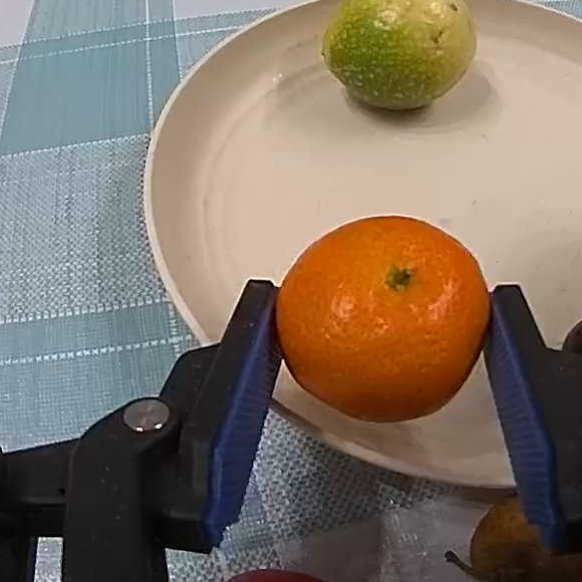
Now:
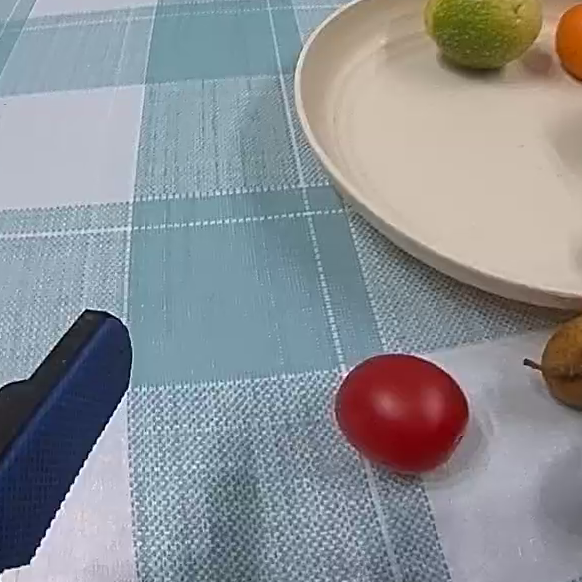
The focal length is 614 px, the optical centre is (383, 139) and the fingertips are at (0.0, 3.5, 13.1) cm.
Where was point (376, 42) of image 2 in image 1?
[267, 82]
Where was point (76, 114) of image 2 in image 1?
out of view
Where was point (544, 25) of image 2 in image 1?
[480, 43]
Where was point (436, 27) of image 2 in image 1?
[336, 62]
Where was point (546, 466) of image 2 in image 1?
out of view
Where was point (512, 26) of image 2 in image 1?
[430, 60]
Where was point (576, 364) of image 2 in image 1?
[511, 568]
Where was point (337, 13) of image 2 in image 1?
[213, 52]
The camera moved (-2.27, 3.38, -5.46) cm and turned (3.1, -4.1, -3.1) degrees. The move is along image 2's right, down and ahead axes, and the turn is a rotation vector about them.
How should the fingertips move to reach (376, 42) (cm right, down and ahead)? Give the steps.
Match in image 1: (267, 82)
Lens distortion: small
Without the rotation = (267, 82) rotated by (-3.1, 4.1, 3.1) degrees = (315, 111)
Shift in y = 111 − 42 = 69 px
Pixels from centre = 111 − 139 = -28 px
Depth = (focal length × move down − pixels from centre × move ahead) ÷ shift = (614 × 3.38 − (-28) × (-5.46)) ÷ 69 = (2075.32 − 152.88) ÷ 69 = 1922.44 ÷ 69 = 27.9 cm
Right of the camera = (x − centre x) × depth ÷ focal length = (376 − 383) × 27.9 ÷ 614 = -0.3 cm
Down from the camera = (y − centre y) × depth ÷ focal length = (42 − 139) × 27.9 ÷ 614 = -4.4 cm
From the fingertips = (right, down, depth) − fingertips = (-0.3, -4.4, 27.9) − (0.0, 3.5, 13.1) = (-0.3, -7.9, 14.8) cm
Between the fingers? no
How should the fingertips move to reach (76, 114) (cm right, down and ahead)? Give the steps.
Match in image 1: out of view, so can't triangulate
Depth ≈ 23.5 cm
Right of the camera ≈ -12.9 cm
Down from the camera ≈ -1.1 cm
From the fingertips = (right, down, depth) − fingertips = (-12.9, -1.1, 23.5) − (0.0, 3.5, 13.1) = (-12.9, -4.6, 10.4) cm
Between the fingers? no
